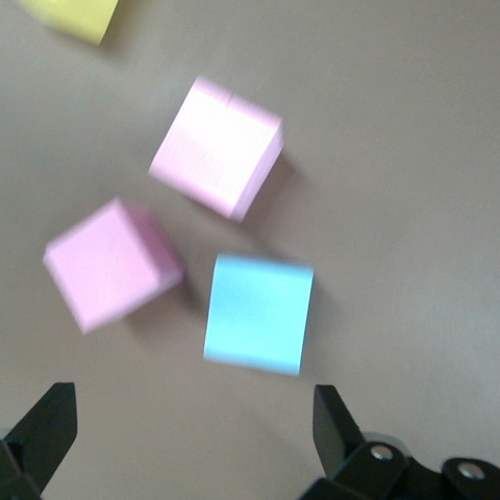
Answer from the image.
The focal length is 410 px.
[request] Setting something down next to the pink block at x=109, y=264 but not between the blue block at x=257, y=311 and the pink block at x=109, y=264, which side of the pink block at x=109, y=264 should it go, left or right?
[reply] Left.
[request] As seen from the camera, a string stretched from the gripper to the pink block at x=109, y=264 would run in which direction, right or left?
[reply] Left.
